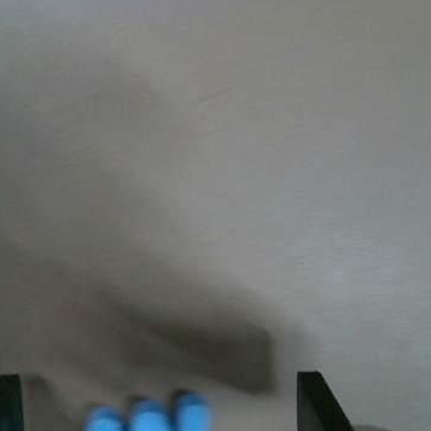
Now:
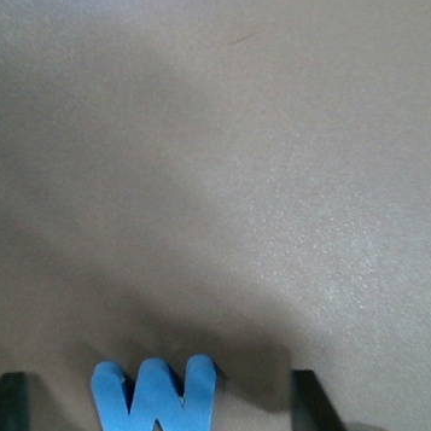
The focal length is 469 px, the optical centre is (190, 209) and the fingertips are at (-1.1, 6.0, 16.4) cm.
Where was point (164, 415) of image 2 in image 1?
out of view
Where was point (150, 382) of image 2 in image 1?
[143, 425]
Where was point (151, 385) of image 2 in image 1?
[145, 428]
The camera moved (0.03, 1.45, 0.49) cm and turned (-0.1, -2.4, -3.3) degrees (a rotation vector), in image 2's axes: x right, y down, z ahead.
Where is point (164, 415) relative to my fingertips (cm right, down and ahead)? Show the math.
Same point in image 1: out of view, so can't triangulate
Depth ≈ 14.7 cm
Right of the camera = (x − centre x) × depth ÷ focal length = (164 − 190) × 14.7 ÷ 469 = -0.8 cm
Down from the camera = (y − centre y) × depth ÷ focal length = (415 − 209) × 14.7 ÷ 469 = 6.5 cm
From the fingertips = (right, down, depth) − fingertips = (-0.8, 6.5, 14.7) − (-1.1, 6.0, 16.4) = (0.3, 0.5, -1.7) cm
Between the fingers? yes
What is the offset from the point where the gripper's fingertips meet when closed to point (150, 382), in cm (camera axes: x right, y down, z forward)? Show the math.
Same point in image 1: (143, 425)
Lens distortion: small
Without the rotation = (143, 425) rotated by (0.1, 2.4, 3.3) degrees = (151, 421)
Parallax in y = 421 − 382 = 39 px
Pixels from centre = 421 − 209 = 212 px
Depth = (focal length × move down − pixels from centre × move ahead) ÷ parallax = (469 × 1.45 − 212 × 0.49) ÷ 39 = (680.05 − 103.88) ÷ 39 = 576.17 ÷ 39 = 14.8 cm
Right of the camera = (x − centre x) × depth ÷ focal length = (150 − 190) × 14.8 ÷ 469 = -1.3 cm
Down from the camera = (y − centre y) × depth ÷ focal length = (382 − 209) × 14.8 ÷ 469 = 5.5 cm
From the fingertips = (right, down, depth) − fingertips = (-1.3, 5.5, 14.8) − (-1.1, 6.0, 16.4) = (-0.2, -0.5, -1.6) cm
Between the fingers? yes
